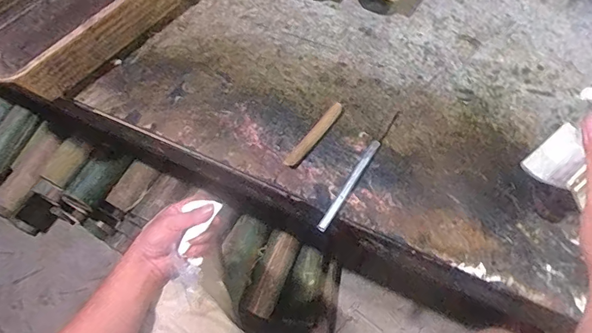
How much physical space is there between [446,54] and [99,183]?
779 millimetres

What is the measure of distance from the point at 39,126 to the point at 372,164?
2.751 feet

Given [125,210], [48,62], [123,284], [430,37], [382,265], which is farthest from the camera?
[382,265]

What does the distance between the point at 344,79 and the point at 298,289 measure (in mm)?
503

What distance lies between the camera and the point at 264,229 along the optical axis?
3.286 ft

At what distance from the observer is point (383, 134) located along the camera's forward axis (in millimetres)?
699

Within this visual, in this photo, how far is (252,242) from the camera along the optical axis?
997 mm

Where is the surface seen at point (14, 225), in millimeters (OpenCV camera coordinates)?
(-749, 157, 1158)

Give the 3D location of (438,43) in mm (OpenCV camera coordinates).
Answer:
(256, -222, 785)

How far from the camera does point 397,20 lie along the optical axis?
32.32 inches

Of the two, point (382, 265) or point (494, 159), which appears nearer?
point (494, 159)

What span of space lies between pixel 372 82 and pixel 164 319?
1.623ft

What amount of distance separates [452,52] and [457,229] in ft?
1.10

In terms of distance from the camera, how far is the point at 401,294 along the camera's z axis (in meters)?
1.11

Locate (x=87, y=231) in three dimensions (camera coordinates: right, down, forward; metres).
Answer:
(-0.554, 0.173, 1.157)

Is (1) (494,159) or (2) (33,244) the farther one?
(2) (33,244)

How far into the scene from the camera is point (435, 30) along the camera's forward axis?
801 mm

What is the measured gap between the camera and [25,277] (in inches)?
44.32

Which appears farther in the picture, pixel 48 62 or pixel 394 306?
pixel 394 306

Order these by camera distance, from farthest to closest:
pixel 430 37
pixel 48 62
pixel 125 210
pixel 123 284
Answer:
pixel 125 210
pixel 430 37
pixel 48 62
pixel 123 284

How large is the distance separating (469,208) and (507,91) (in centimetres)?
23.3

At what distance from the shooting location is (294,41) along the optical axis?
0.81 m

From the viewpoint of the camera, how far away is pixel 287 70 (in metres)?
0.77
